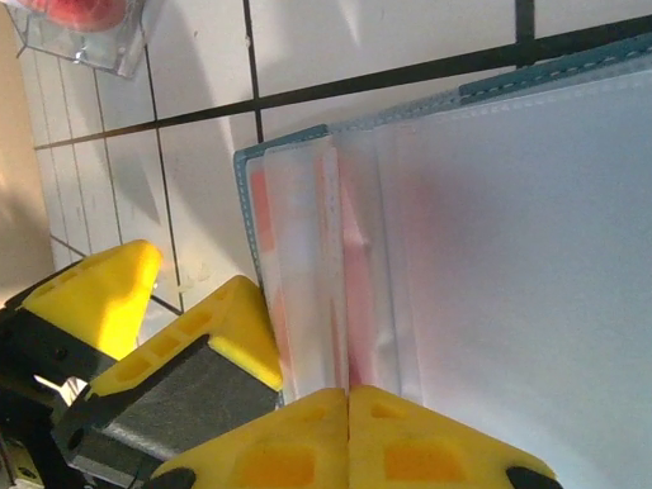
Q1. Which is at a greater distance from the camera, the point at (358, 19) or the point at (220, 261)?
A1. The point at (220, 261)

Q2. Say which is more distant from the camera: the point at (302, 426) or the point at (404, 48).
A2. The point at (404, 48)

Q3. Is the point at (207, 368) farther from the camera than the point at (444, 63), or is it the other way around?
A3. The point at (207, 368)

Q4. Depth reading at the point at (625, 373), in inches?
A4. 3.1 inches

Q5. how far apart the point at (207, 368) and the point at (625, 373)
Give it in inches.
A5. 4.4 inches

